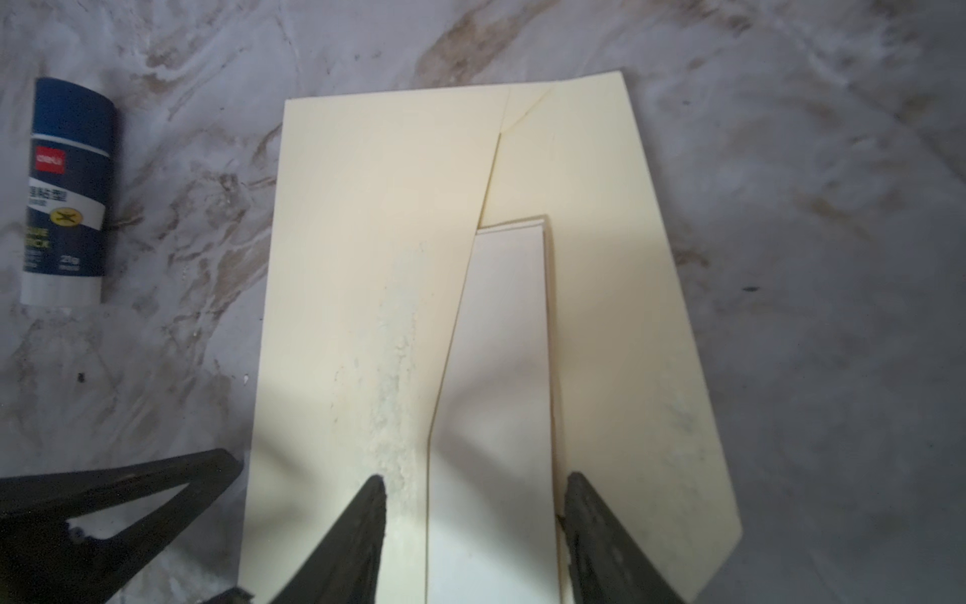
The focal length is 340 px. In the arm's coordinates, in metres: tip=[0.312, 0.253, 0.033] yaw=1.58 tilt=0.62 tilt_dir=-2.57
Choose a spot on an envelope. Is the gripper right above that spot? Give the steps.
Envelope: at (407, 168)
Where the gripper would land: (485, 472)
Gap right in the picture: about -0.028 m
Gap up in the picture: about 0.094 m
Picture right, in the arm's axes = (cos(yaw), sin(yaw)) = (cos(1.58), sin(1.58)) = (-0.009, 1.000)
Picture up, in the arm's axes = (-sin(yaw), cos(yaw)) = (-1.000, -0.009)
Move = gap right * picture right + gap up * picture up = -0.028 * (-0.009, 1.000) + 0.094 * (-1.000, -0.009) = (-0.094, -0.029) m
Goal = tip + move = (0.312, 0.253) + (-0.094, -0.029) = (0.218, 0.224) m
Length of the move = sqrt((-0.094)^2 + (-0.029)^2) = 0.098 m
Lined up (within 0.02 m)? 0.098 >= 0.02, so no
